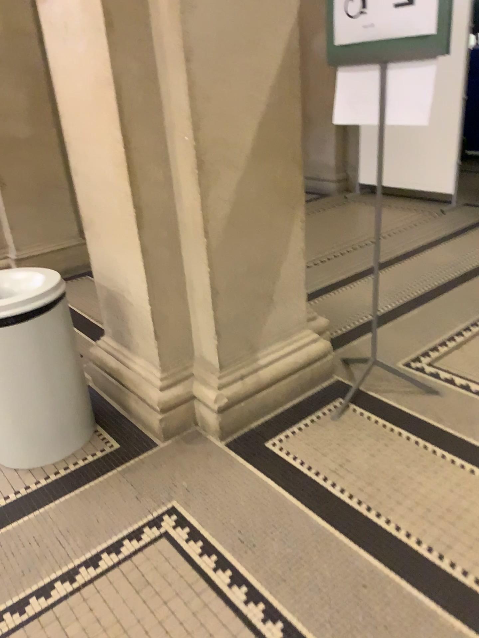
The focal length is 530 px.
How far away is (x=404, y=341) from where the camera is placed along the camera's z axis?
295cm

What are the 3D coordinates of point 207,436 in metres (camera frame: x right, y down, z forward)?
(-0.14, 0.52, 2.30)

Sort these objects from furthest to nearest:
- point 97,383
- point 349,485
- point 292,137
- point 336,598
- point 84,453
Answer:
1. point 97,383
2. point 84,453
3. point 292,137
4. point 349,485
5. point 336,598

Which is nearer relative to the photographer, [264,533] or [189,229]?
[264,533]

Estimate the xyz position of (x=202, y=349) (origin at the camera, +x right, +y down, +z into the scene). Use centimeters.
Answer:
(-16, 13, 225)

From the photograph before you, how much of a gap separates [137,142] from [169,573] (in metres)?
1.47

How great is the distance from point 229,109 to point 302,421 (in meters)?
1.34

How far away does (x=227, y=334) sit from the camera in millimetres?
2225

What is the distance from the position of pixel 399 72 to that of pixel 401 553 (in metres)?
1.67

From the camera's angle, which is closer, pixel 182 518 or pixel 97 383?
pixel 182 518

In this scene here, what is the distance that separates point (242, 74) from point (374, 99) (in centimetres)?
53

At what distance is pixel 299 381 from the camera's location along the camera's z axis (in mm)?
2510

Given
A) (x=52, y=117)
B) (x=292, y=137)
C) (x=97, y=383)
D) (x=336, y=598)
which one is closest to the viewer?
(x=336, y=598)

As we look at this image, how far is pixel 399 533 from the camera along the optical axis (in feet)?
5.76

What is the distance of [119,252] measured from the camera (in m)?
2.20

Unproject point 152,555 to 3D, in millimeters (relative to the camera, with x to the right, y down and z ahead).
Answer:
(-291, 787, 1750)

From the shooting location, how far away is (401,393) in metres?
2.49

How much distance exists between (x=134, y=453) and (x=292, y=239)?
3.74 ft

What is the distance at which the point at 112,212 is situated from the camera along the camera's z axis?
2.14 m

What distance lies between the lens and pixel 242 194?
2.07m

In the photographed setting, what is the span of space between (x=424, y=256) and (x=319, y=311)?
131cm

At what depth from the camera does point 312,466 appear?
82.4 inches
